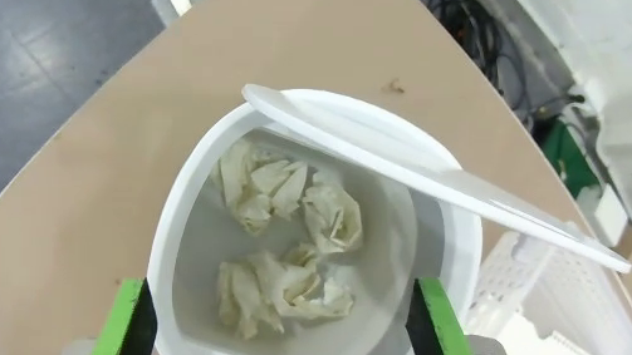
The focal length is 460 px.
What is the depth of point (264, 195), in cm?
27.4
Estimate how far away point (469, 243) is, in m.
0.19
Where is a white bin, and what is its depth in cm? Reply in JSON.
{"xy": [425, 218], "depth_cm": 22.0}
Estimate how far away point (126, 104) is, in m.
0.28
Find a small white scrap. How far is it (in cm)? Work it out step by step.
Location: (333, 221)
Edge pixels: (325, 177), (338, 253)
Apparent size = √((338 − 325)² + (253 − 177)²) = 77 px
Physical size ≈ 4.9 cm
Distance = focal length × physical size ÷ apparent size = 460 × 4.9 ÷ 77 = 29.3 cm
